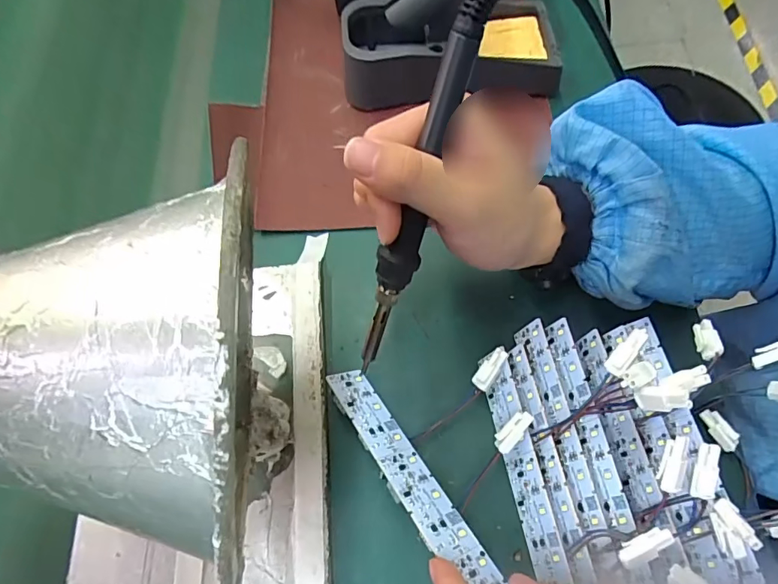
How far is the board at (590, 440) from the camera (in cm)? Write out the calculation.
Opposite edges: (555, 321), (624, 533)
Physical size ≈ 12.8 cm
Size in the image = √((624 − 555)² + (533 − 321)²) = 223 px
Focal length ≈ 470 px
Distance = focal length × physical size ÷ size in the image = 470 × 12.8 ÷ 223 = 27.0 cm
